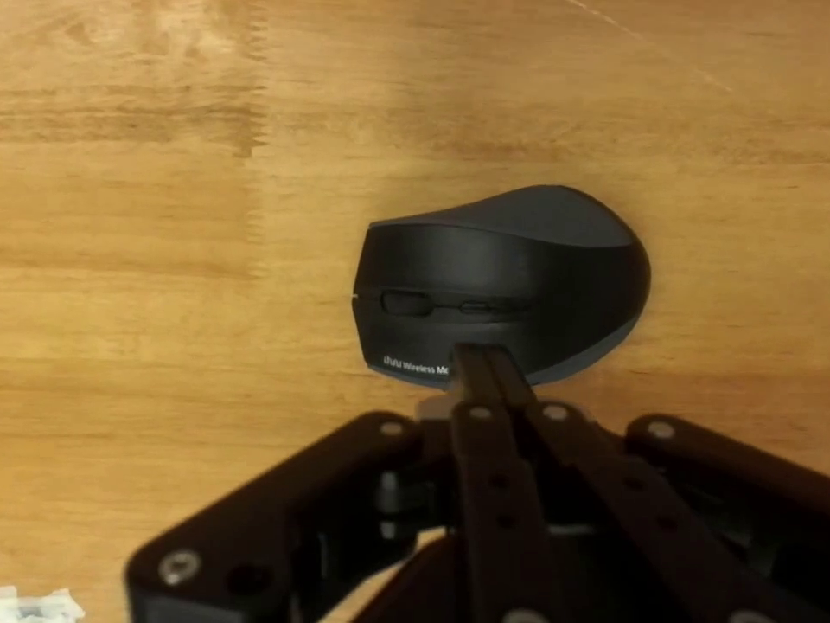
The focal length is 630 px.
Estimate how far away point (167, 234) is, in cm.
24.2
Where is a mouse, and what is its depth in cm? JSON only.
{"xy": [480, 260], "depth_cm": 20.6}
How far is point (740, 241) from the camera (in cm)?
23.3
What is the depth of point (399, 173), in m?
0.23
